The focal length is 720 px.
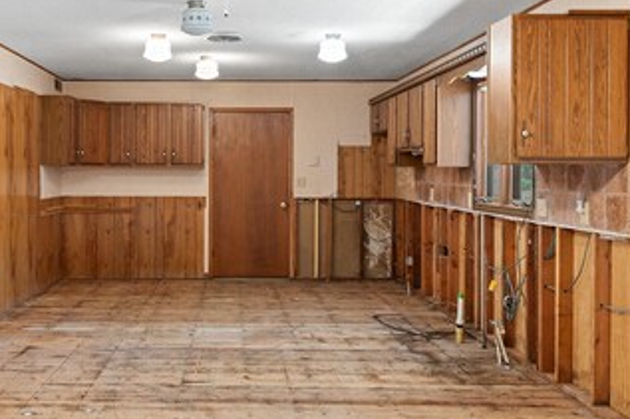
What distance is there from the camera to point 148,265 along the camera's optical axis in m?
7.83

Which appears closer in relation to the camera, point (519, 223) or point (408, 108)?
point (519, 223)

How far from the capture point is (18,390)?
12.6ft

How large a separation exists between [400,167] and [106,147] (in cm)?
315

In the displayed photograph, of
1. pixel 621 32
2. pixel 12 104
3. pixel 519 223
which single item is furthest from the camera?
pixel 12 104

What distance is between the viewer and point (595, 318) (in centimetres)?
394

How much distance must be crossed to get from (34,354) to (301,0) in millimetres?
2818

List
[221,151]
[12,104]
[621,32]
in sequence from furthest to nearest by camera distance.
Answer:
[221,151], [12,104], [621,32]

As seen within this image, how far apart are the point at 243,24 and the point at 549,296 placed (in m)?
2.65

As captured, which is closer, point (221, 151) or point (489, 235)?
point (489, 235)

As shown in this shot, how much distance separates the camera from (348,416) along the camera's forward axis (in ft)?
12.1

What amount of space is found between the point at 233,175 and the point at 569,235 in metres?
4.39

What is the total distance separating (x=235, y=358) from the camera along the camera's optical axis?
15.3ft

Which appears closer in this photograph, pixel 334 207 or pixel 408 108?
pixel 408 108

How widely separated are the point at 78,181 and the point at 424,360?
180 inches

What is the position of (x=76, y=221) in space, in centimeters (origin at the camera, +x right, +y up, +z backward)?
(-262, -13, -769)

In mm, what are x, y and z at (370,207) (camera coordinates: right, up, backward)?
(591, 31, -8050)

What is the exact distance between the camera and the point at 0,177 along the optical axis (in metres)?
5.65

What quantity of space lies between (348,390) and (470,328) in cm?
185

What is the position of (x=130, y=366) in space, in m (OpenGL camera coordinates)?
(-1.14, -0.96, -4.39)

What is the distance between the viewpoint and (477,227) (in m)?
5.64

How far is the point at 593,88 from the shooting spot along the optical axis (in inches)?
140

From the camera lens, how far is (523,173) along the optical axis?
473 cm
